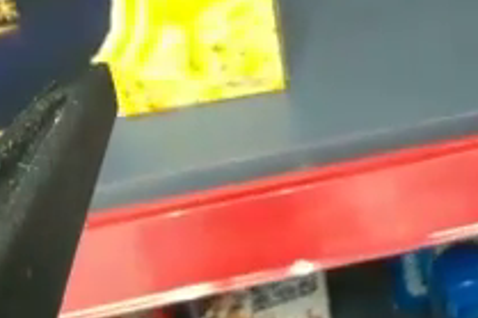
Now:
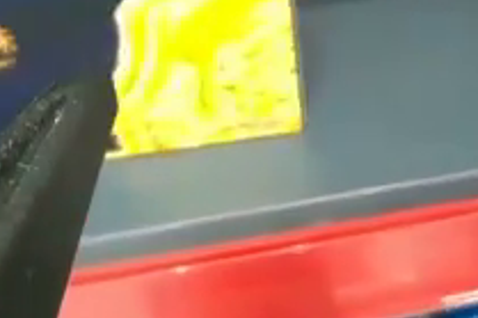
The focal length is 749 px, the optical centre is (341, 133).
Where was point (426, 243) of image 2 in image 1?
[402, 185]
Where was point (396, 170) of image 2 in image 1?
[373, 119]
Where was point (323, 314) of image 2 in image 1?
[315, 251]
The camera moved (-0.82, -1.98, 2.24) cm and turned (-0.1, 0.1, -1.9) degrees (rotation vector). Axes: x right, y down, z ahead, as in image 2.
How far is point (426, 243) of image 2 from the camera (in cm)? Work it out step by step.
Match in image 1: (402, 185)
Lens distortion: small
With the camera's turn undone = (402, 185) rotated by (0.1, -0.1, 1.9) degrees = (399, 186)
Shift in y = 186 - 243 = -57 px
Pixels from centre = 186 - 133 = 53 px
Depth = (focal length * move down - pixels from centre * move ahead) / shift = (749 * (-1.98) - 53 * 2.24) / (-57) = (-1483.02 - 118.72) / (-57) = -1601.74 / (-57) = 28.1 cm
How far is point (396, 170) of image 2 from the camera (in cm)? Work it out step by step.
Match in image 1: (373, 119)
Lens distortion: small
With the camera's turn undone = (373, 119) rotated by (0.1, -0.1, 1.9) degrees = (372, 119)
Shift in y = 119 - 170 = -51 px
Pixels from centre = 119 - 133 = -14 px
Depth = (focal length * move down - pixels from centre * move ahead) / shift = (749 * (-1.98) - (-14) * 2.24) / (-51) = (-1483.02 - (-31.36)) / (-51) = -1451.66 / (-51) = 28.5 cm
